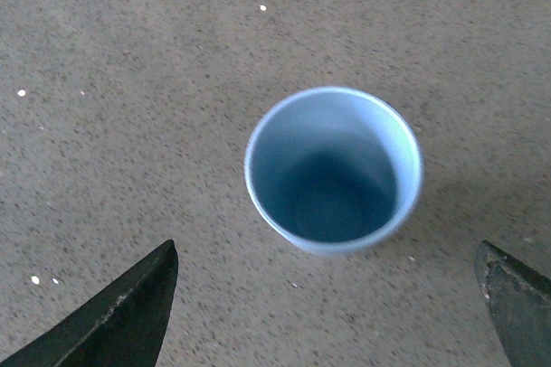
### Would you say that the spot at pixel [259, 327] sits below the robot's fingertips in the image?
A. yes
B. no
A. yes

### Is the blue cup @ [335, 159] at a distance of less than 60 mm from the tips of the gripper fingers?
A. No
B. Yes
A. No

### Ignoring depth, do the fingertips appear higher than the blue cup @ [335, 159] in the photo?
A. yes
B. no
B. no

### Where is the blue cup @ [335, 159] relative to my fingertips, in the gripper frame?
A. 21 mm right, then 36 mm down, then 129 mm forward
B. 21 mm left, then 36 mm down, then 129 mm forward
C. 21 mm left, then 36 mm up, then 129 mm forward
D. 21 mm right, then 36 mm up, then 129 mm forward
A. 21 mm right, then 36 mm down, then 129 mm forward

